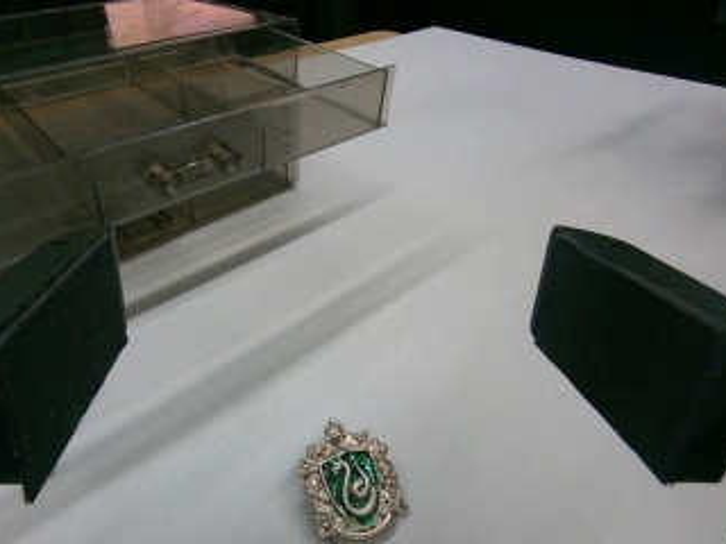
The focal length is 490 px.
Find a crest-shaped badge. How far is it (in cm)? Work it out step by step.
Position in the image: (355, 481)
Edges: (308, 492), (393, 468)
Size in pixels = √((393 − 308)² + (492 − 468)²) = 88 px
Physical size ≈ 3.1 cm
Distance from the camera = focal length × physical size / size in pixels = 490 × 3.1 / 88 = 17.3 cm
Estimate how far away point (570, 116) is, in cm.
44.7
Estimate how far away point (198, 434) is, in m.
0.192
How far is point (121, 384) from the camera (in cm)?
21.2
